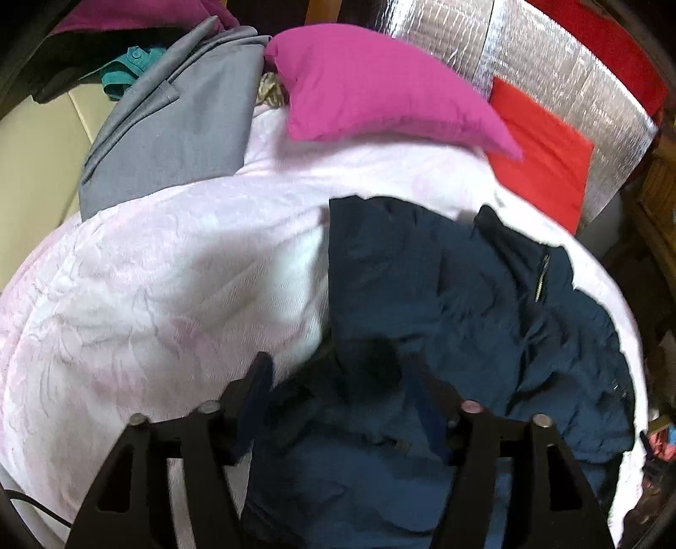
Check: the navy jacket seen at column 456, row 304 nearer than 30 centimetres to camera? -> Yes
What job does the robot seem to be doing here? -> It looks like the gripper is handling or folding a piece of dark clothing laid out on a bed.
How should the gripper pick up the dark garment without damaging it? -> It should pinch a loose fold of fabric gently, away from the zipper, and lift slowly so the cloth doesn't snag.
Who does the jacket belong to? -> I can't tell who owns the jacket from the photo.
